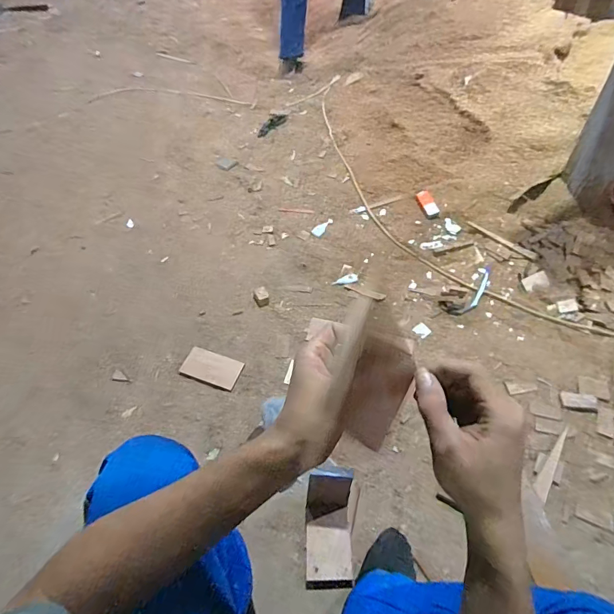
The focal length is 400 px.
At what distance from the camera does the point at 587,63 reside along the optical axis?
5.329 ft

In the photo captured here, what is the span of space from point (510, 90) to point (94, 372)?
175.9 cm

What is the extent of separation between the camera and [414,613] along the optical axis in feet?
1.98

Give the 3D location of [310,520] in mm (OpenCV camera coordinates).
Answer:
(6, 438, 829)

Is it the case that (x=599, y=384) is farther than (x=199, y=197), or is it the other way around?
(x=199, y=197)

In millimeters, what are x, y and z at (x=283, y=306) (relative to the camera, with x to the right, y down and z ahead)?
(-73, -3, 1262)

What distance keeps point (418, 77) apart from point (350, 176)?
0.67 metres

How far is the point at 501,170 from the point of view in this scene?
1467mm

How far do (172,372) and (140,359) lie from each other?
0.351ft

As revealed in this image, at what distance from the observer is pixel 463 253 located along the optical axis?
135.3 cm

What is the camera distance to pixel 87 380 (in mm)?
1096

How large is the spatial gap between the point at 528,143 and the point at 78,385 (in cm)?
167.4

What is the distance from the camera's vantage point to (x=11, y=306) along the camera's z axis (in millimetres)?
1305

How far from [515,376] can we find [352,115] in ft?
4.83

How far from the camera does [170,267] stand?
4.650 ft

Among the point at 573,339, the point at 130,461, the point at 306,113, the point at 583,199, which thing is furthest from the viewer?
the point at 306,113

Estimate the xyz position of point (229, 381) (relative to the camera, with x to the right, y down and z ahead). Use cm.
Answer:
(-20.3, 19.7, 106.5)

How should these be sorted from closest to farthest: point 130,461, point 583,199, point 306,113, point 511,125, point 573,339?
point 130,461 → point 573,339 → point 583,199 → point 511,125 → point 306,113

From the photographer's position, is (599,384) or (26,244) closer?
(599,384)

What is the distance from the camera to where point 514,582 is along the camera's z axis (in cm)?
28.9

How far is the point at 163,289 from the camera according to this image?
1.33 m

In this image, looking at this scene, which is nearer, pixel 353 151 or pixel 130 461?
pixel 130 461

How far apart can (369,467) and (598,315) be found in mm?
844
